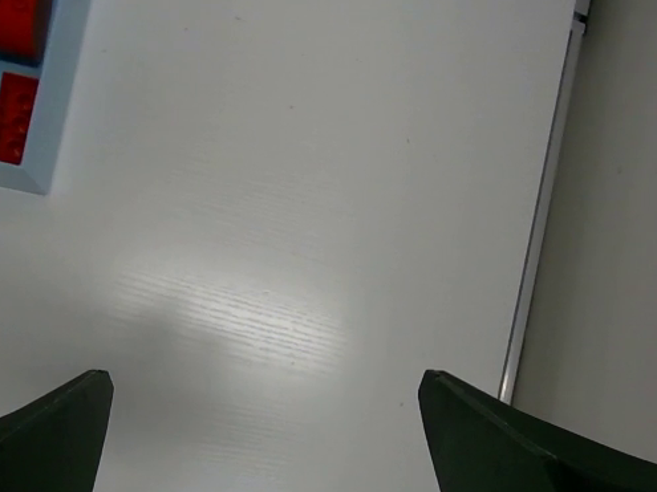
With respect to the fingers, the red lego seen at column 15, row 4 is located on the left.
